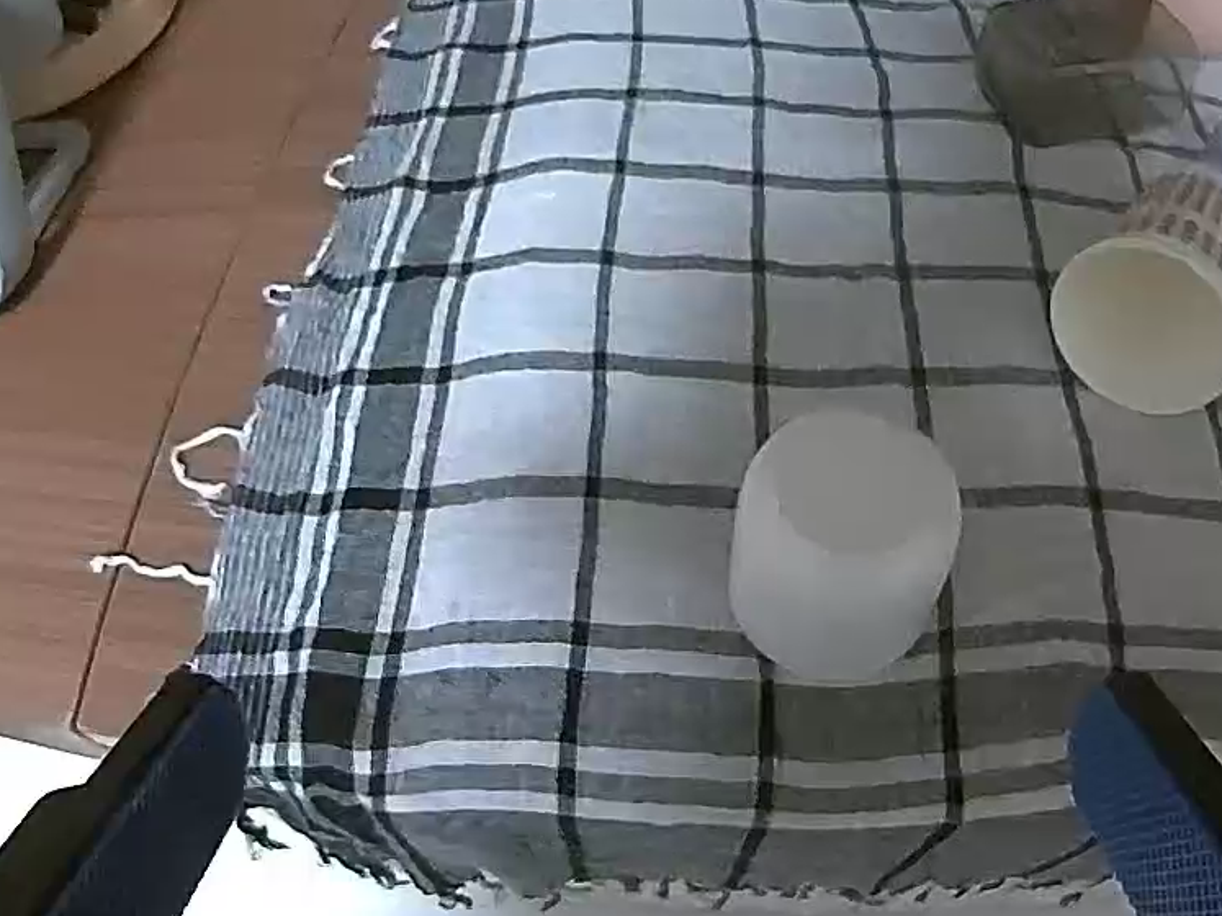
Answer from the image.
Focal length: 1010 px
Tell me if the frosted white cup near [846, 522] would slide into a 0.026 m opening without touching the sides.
No
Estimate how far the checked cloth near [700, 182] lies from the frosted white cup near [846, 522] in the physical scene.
0.211 m
